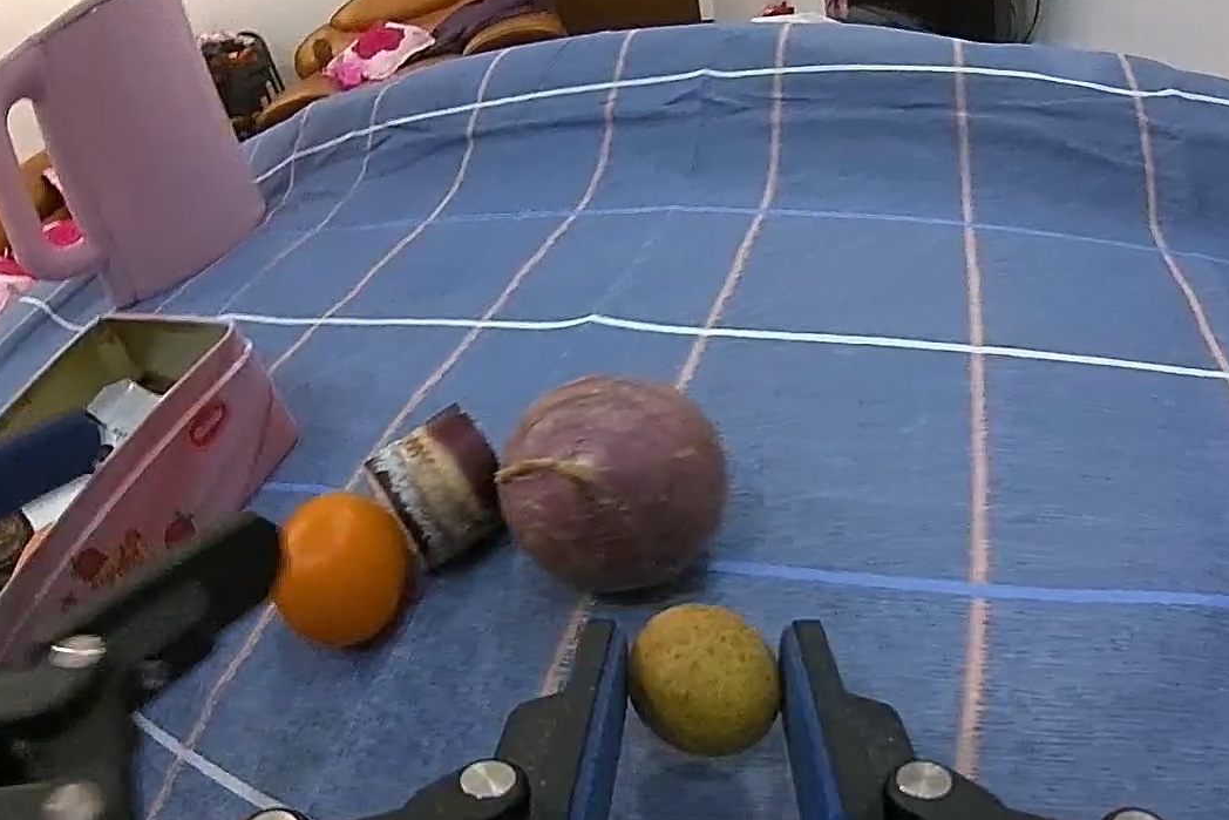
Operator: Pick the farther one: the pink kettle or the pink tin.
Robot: the pink kettle
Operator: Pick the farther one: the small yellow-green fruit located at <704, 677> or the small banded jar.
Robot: the small banded jar
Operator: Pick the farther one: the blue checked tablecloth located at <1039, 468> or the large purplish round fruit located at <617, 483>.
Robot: the blue checked tablecloth
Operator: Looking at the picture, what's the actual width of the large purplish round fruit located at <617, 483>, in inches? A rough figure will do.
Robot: 2 in
